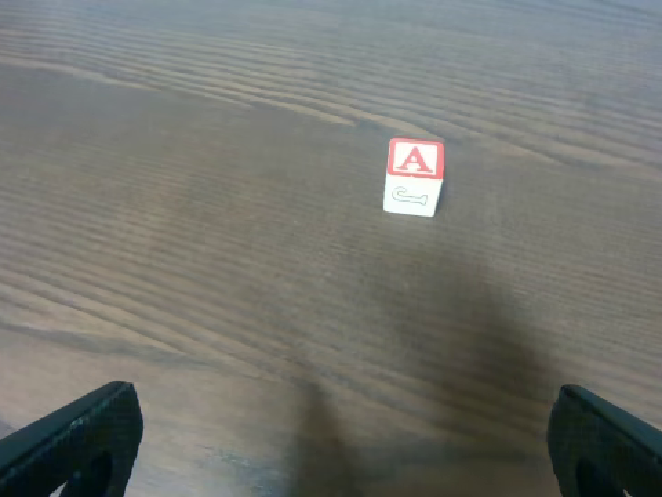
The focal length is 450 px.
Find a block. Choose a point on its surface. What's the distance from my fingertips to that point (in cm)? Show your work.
Where the fingertips would meet: at (336, 408), depth ≈ 9.5 cm
Block: at (415, 158), depth ≈ 24.3 cm
Forward = object depth − fingertip depth = 24.3 − 9.5 = 14.8 cm
Right of the fingertips ≈ 4.1 cm
Down from the fingertips ≈ -8.3 cm
Total distance = √(forward² + right² + down²) = √(14.8² + 4.1² + (-8.3)²) = 17.5 cm
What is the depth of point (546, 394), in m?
0.200
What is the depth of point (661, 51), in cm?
35.8
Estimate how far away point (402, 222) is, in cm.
25.8
